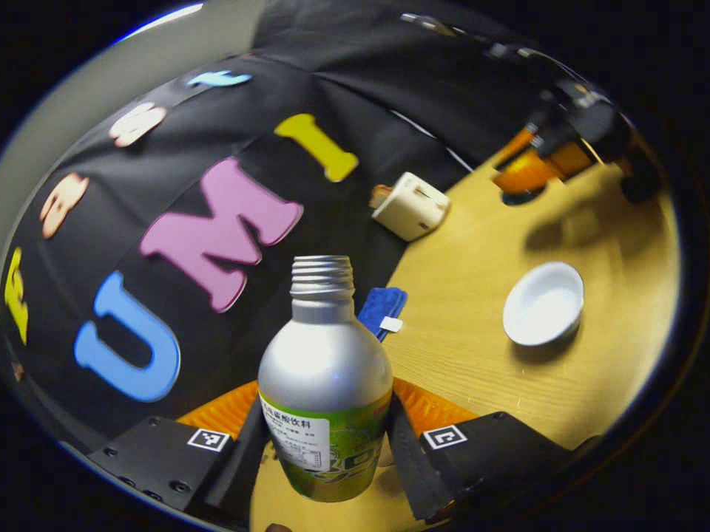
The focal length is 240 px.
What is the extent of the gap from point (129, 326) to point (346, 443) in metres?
0.595

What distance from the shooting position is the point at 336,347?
8.4 cm

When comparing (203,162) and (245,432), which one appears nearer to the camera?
(245,432)

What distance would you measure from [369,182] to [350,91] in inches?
15.89

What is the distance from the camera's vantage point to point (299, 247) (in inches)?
23.83

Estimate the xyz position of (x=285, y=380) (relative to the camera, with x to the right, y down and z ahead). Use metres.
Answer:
(-0.025, 0.050, 0.077)

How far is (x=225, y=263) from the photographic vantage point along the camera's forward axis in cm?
49.9

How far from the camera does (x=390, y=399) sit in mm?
94

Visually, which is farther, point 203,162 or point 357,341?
point 203,162

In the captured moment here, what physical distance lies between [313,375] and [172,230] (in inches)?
22.61

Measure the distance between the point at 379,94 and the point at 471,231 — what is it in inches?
22.91

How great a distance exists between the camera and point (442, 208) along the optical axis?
0.621 m

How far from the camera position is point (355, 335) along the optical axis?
9.1 centimetres

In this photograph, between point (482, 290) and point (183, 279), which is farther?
point (183, 279)

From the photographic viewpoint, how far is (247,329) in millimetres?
506

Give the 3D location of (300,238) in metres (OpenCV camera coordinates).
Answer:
(-0.143, -0.084, 0.609)

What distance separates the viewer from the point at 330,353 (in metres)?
0.082

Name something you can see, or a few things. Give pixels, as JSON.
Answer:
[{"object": "white teacup", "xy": [544, 303]}, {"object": "silver water bottle", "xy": [325, 369]}]
